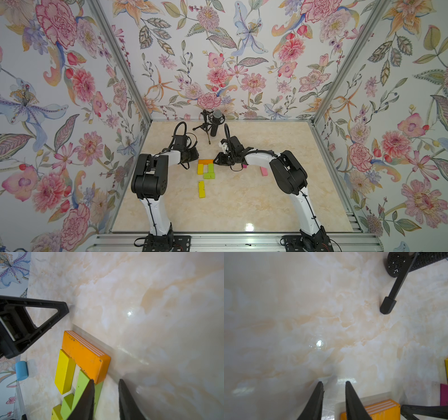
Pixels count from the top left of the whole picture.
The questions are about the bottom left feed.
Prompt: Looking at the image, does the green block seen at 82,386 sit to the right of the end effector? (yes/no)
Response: no

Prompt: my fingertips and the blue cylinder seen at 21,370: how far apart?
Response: 38.5 centimetres

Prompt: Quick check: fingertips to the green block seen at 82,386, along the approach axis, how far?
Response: 1.0 centimetres

